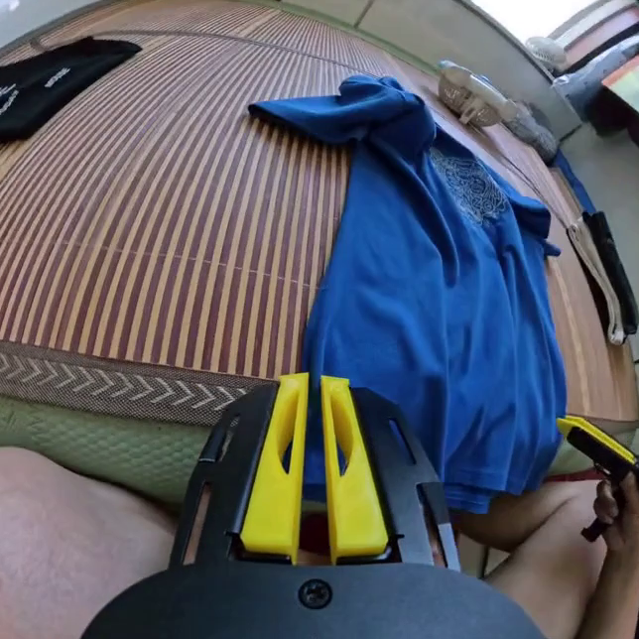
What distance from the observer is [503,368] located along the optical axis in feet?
1.125

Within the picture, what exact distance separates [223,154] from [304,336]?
0.238 metres

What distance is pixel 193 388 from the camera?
19.9cm

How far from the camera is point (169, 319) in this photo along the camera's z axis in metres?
0.210

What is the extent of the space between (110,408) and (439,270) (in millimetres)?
381

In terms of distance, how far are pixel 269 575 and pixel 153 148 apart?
39.0 cm

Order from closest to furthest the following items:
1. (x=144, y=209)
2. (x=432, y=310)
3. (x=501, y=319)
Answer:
(x=144, y=209) < (x=432, y=310) < (x=501, y=319)

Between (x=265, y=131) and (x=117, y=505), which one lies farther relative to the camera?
(x=265, y=131)

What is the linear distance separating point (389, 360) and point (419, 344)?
4.4cm

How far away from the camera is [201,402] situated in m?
0.198

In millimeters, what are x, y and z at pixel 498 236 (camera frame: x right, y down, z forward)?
(332, -169, 463)

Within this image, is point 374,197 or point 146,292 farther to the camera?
point 374,197

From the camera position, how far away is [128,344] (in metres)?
0.190

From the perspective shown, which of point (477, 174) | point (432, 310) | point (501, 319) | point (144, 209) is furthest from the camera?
point (477, 174)

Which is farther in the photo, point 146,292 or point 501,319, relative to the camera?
point 501,319

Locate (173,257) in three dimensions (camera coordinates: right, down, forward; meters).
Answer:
(-0.128, -0.060, 0.229)

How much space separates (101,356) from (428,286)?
34.0 centimetres

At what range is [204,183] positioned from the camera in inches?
10.63

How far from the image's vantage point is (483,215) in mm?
471

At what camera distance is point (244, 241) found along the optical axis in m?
0.262

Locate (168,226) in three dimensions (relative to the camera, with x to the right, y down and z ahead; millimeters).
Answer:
(-139, -93, 238)

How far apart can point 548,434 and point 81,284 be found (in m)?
0.649

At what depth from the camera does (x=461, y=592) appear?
3.5cm
